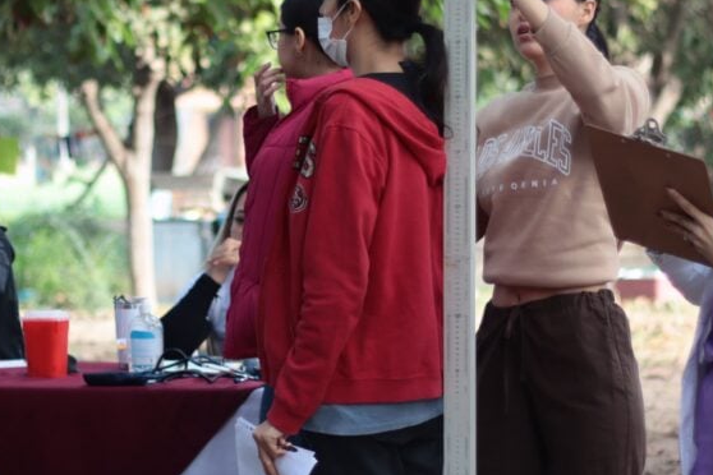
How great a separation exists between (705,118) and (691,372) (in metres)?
46.0

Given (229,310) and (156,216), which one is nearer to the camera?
(229,310)

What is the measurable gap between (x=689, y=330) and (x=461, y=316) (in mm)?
24671

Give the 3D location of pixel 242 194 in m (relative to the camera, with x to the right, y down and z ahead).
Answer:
(-0.35, -0.13, 10.15)

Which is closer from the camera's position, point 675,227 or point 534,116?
point 675,227

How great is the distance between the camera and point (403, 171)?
663 cm

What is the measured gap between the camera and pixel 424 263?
6.73 metres

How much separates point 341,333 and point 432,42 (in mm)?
652

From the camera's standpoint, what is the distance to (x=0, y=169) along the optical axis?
38.1 meters

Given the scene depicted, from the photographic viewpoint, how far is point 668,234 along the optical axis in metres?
6.33

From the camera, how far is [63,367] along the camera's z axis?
10.0 metres

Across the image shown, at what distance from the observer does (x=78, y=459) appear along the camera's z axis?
31.6 feet

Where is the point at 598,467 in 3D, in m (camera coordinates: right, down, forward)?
(0.54, 0.51, 7.43)

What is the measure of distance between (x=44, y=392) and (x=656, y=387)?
15163 mm

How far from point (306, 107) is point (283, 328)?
0.85m

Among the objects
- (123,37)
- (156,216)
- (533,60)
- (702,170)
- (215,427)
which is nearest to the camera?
(702,170)

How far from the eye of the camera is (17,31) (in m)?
21.2

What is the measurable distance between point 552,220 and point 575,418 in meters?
0.45

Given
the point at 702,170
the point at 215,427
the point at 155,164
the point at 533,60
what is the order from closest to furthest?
1. the point at 702,170
2. the point at 533,60
3. the point at 215,427
4. the point at 155,164

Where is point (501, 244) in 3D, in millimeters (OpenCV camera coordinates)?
(331, 16, 7614)

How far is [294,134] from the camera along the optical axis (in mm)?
7741

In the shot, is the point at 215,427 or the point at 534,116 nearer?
the point at 534,116

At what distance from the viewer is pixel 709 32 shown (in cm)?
4224
